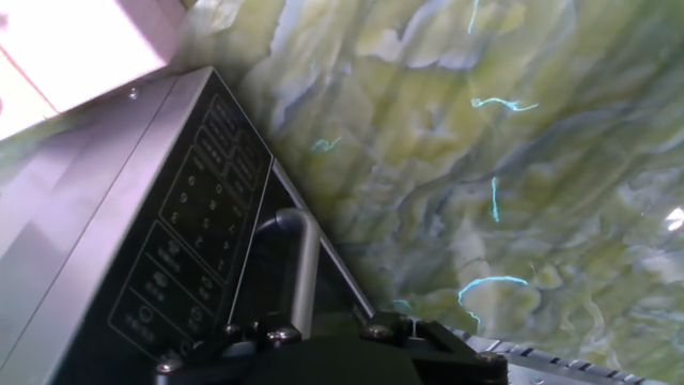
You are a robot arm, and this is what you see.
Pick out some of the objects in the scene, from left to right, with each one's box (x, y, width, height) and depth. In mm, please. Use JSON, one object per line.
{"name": "silver microwave oven", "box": [0, 67, 373, 318], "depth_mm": 198}
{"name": "white box", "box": [0, 0, 185, 112], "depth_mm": 247}

